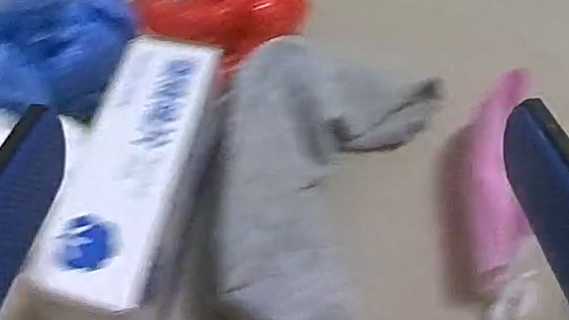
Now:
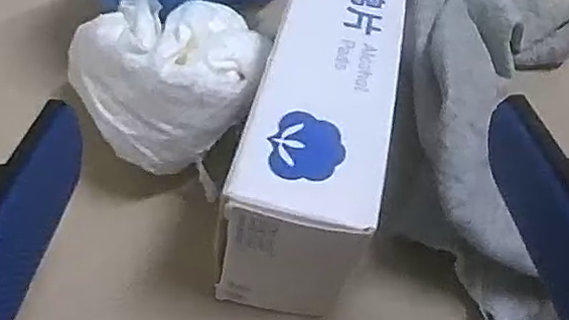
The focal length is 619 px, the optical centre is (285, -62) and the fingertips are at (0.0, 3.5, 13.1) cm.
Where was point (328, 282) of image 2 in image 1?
out of view
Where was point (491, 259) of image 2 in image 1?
out of view
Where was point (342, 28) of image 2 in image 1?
[131, 145]
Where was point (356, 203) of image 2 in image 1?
[123, 289]
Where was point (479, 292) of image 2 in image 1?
out of view
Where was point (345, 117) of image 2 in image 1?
[124, 219]
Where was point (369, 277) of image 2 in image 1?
out of view
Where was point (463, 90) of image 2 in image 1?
[249, 188]
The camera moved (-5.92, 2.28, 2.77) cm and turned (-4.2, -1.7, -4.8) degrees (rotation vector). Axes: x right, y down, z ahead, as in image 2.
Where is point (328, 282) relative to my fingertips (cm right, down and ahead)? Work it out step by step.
Match in image 1: out of view, so can't triangulate
Estimated depth ≈ 12.7 cm
Right of the camera ≈ 1.0 cm
Down from the camera ≈ 7.9 cm
From the fingertips = (right, down, depth) − fingertips = (1.0, 7.9, 12.7) − (0.0, 3.5, 13.1) = (1.0, 4.4, -0.4) cm
Would closing now pinch that exact spot? no
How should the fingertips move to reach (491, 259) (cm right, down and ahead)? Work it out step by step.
Match in image 1: out of view, so can't triangulate
Estimated depth ≈ 14.0 cm
Right of the camera ≈ 5.4 cm
Down from the camera ≈ 8.4 cm
From the fingertips = (right, down, depth) − fingertips = (5.4, 8.4, 14.0) − (0.0, 3.5, 13.1) = (5.4, 4.9, 0.9) cm
Would closing now pinch that exact spot? no
